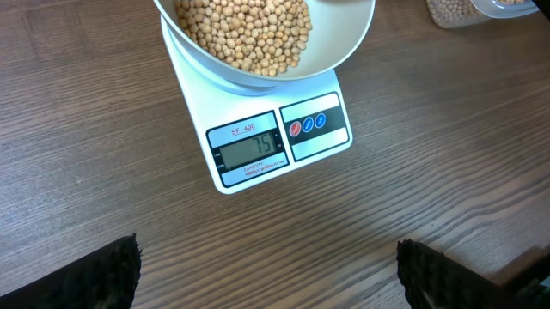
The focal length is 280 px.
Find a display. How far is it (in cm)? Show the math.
Pixel: (249, 149)
Edges: (222, 159), (273, 141)
Apparent span = √((273 - 222)² + (159 - 141)²) = 54 px
True span ≈ 5.1 cm
Distance from the camera = focal length · true span / apparent span = 280 · 5.1 / 54 = 26.4 cm
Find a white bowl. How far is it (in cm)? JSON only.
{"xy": [340, 16], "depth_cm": 23.5}
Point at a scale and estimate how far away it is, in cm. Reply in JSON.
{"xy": [270, 132], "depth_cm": 26.4}
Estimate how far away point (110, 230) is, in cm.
23.4
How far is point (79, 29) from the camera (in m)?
0.24
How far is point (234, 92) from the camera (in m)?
0.24
